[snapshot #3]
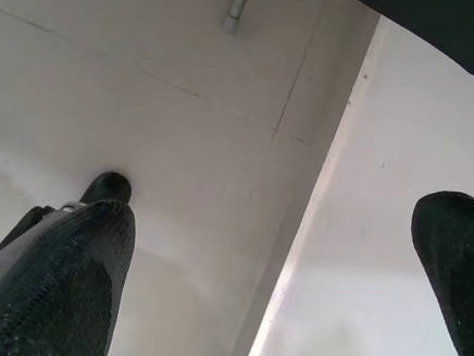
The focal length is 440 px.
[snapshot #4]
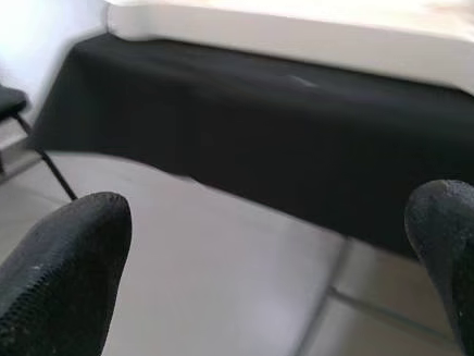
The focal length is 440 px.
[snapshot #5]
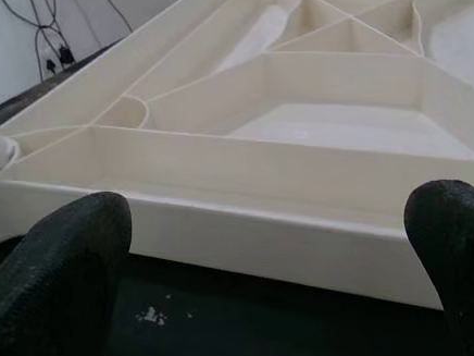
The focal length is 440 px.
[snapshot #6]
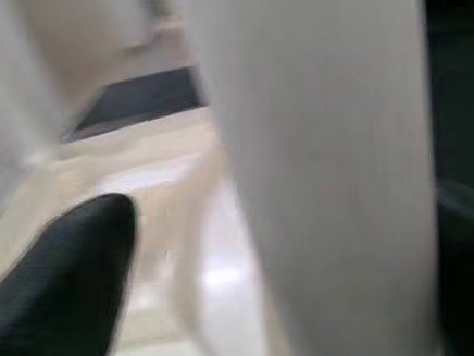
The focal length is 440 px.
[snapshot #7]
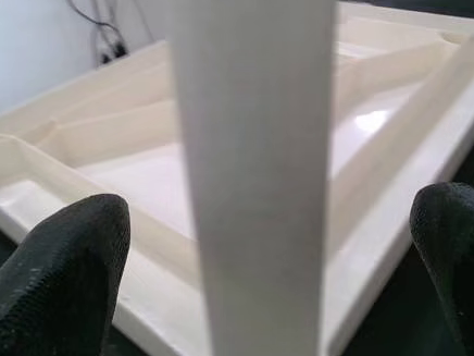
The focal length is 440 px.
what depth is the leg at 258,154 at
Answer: 0.079 m, roughly.
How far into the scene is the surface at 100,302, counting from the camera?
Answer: Estimated at 0.077 m.
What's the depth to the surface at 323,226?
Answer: Close to 0.093 m.
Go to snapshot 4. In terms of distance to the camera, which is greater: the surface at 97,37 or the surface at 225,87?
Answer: The surface at 97,37 is further.
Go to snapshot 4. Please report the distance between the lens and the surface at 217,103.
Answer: Roughly 0.318 m from the viewpoint.
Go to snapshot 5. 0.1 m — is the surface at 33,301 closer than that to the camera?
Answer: yes
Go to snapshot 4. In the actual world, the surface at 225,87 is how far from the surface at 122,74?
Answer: Roughly 0.089 m in a straight line.
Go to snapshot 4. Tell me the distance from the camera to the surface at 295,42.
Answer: That's 0.309 m.
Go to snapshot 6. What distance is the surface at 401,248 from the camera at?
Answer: 0.068 m, roughly.
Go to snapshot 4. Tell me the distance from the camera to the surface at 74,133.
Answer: Somewhere near 0.382 m.
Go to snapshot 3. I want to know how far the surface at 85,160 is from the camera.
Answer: Maybe 0.641 m.
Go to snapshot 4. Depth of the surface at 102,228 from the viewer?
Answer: I'd say 0.085 m.
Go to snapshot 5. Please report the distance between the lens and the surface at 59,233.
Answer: The surface at 59,233 sits about 0.075 m away.
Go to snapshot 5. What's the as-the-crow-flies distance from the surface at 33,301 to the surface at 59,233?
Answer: Close to 0.015 m.
